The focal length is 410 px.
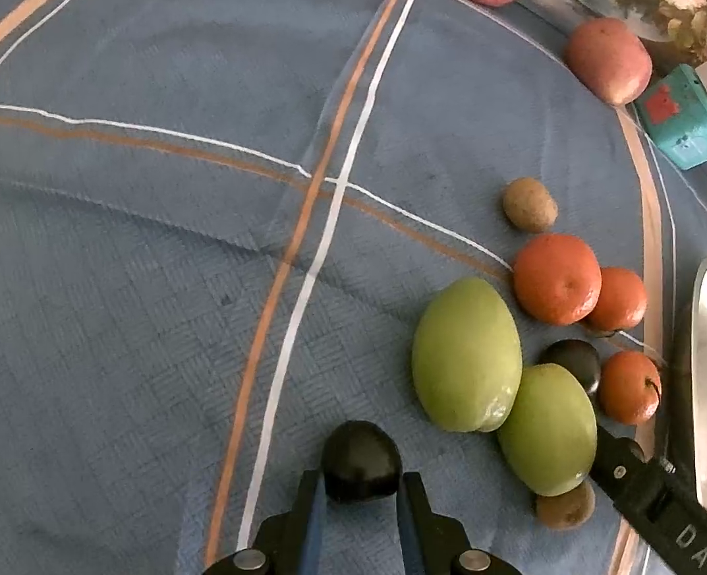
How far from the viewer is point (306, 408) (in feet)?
0.417

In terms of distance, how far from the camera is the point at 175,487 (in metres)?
0.106

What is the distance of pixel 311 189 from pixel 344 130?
36 millimetres

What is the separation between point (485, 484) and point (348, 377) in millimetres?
70

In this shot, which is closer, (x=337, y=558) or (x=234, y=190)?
(x=337, y=558)

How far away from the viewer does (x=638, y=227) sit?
0.223m

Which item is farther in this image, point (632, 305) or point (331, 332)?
point (632, 305)

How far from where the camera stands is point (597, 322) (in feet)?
0.564

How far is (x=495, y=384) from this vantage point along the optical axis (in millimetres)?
118

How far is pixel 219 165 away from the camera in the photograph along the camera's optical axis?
146 millimetres

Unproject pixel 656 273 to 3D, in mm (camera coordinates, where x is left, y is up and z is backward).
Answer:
(-202, 21, -219)

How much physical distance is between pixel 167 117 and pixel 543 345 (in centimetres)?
18.9

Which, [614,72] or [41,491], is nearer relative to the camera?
[41,491]

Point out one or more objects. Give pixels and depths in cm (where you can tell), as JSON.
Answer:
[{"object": "dark plum", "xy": [361, 460], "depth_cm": 11.4}, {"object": "teal box", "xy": [686, 116]}]

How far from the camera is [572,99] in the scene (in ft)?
0.811

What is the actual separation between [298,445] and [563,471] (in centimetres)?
9.5

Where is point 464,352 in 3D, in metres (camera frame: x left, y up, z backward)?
(-0.034, -0.019, -0.119)

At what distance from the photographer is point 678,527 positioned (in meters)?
0.081
